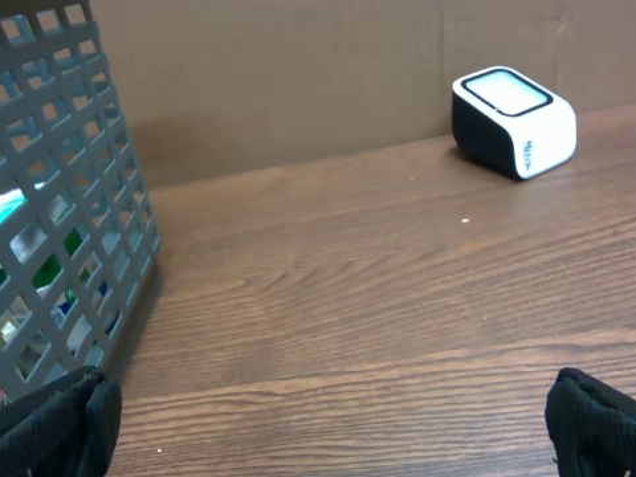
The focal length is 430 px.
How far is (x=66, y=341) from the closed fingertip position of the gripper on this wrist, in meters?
0.21

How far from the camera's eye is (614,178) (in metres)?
0.43

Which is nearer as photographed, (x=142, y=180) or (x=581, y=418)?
(x=581, y=418)

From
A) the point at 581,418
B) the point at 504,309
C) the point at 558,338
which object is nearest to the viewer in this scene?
the point at 581,418

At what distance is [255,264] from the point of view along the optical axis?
1.392 feet

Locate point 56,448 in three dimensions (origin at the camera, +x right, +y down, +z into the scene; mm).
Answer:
(-48, 39, 78)

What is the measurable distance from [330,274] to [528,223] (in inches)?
7.42

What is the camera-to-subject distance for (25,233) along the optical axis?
23.0 cm

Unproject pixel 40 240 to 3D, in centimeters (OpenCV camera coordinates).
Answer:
(-15.2, 0.1, 23.3)

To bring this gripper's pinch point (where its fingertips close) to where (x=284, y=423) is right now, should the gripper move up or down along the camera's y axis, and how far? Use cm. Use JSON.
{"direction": "down", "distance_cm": 8.2}

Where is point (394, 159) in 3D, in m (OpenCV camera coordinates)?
(0.100, -0.104, 0.566)

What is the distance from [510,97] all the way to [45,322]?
471mm

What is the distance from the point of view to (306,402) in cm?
28.0

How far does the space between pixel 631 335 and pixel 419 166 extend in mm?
310

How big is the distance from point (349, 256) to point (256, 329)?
0.11 m

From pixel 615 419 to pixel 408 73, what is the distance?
55.4 cm

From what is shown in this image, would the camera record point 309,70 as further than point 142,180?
Yes

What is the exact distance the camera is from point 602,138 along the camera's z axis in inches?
19.90

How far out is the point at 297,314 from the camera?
351mm

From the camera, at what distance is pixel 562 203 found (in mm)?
411

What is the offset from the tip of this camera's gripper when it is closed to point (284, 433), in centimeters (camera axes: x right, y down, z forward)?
(-2.0, 8.6, 16.9)

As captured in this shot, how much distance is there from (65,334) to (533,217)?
38.7 centimetres

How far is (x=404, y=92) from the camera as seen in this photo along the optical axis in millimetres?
574

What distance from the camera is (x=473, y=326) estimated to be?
0.31m

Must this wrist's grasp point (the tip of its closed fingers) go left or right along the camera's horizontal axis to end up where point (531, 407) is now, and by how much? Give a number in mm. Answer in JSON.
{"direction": "right", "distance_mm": 125}

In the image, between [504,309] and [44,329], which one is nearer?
[44,329]

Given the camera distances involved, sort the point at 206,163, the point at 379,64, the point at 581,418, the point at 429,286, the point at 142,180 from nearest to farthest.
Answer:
the point at 581,418, the point at 429,286, the point at 142,180, the point at 379,64, the point at 206,163
